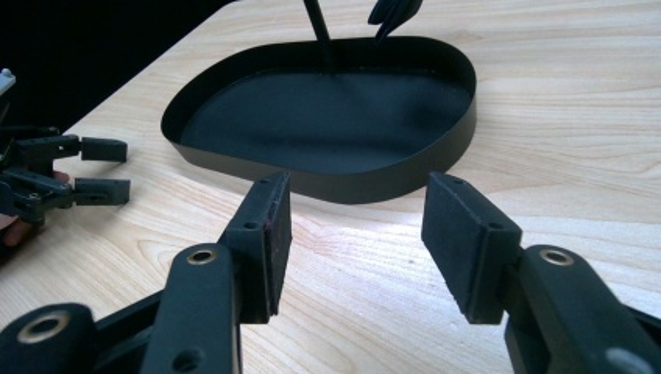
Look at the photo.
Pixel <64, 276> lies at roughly 27 centimetres from the camera.
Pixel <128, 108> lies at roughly 46 centimetres from the camera.
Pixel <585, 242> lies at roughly 16 centimetres from the camera.
